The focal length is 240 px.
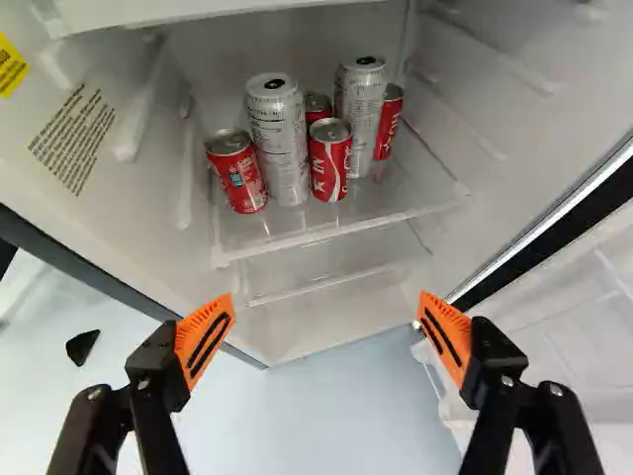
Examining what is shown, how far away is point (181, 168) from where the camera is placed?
28.2 centimetres

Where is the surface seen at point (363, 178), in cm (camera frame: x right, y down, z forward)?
(6.6, -12.2, 41.5)

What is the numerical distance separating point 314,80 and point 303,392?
63.7 cm

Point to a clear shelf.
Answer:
[341,221]

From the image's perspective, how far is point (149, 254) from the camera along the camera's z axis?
179 millimetres

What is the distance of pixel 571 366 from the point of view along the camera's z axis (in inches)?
9.27

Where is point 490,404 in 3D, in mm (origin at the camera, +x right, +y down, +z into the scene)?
(68, 65, 96)

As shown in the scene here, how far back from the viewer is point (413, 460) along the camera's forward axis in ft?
1.541

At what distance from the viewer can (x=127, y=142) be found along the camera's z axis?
0.172 meters

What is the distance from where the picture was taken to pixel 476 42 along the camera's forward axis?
293 millimetres

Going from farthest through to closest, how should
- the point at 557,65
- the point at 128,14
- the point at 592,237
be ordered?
the point at 557,65
the point at 592,237
the point at 128,14

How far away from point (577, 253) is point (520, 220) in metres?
0.122

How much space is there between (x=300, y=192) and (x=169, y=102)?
0.624 feet

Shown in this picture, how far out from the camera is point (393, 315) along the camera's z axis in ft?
2.128

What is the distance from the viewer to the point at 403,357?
584 mm

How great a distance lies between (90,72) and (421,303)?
0.280 meters

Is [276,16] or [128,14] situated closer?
[128,14]

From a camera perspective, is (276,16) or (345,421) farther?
(345,421)
